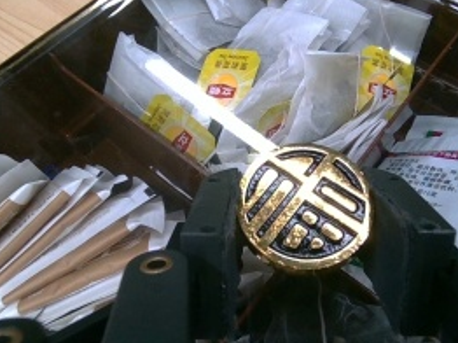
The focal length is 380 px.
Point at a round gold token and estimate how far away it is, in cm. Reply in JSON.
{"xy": [305, 196], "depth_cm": 9.0}
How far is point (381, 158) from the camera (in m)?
0.177
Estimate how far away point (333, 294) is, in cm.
11.3
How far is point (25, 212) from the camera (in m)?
0.139
